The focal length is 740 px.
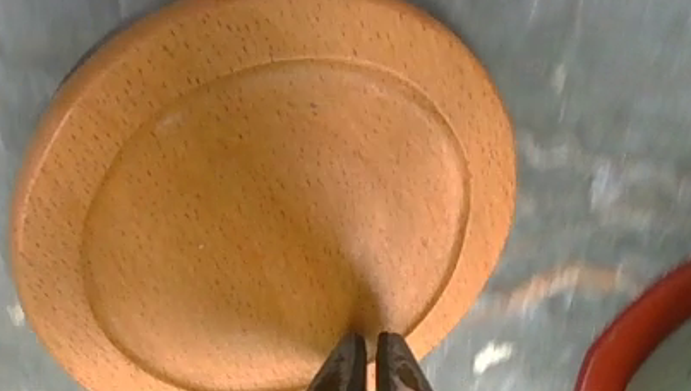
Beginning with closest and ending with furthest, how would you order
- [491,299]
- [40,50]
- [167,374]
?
[40,50], [167,374], [491,299]

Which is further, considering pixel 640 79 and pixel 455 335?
pixel 455 335

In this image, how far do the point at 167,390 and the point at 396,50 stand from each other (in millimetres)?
74

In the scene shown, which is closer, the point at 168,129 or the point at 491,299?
the point at 168,129

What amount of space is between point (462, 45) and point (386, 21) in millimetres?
15

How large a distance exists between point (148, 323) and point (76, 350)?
0.013 metres

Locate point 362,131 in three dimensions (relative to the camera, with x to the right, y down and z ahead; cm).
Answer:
(0.3, -1.0, 12.2)

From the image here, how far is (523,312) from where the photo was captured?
170 millimetres

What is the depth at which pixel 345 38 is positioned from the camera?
4.49 inches

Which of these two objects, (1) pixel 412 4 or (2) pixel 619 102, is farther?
(2) pixel 619 102

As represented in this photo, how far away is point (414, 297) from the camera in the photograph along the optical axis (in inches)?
5.67

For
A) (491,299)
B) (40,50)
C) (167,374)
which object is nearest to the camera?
(40,50)

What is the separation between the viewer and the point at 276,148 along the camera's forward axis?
0.390 feet

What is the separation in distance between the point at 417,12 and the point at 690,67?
2.57 inches

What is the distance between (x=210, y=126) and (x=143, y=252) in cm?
2.4

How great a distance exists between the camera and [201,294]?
0.420ft

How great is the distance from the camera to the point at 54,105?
10.9cm

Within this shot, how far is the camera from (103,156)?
0.111m

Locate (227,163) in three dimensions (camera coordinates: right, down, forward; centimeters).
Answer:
(-1.8, -0.5, 11.8)

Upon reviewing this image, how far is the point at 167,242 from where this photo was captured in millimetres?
121

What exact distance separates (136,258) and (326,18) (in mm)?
49

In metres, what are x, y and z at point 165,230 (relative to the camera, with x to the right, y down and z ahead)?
(-0.029, 0.006, 0.120)

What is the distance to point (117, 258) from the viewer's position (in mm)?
120
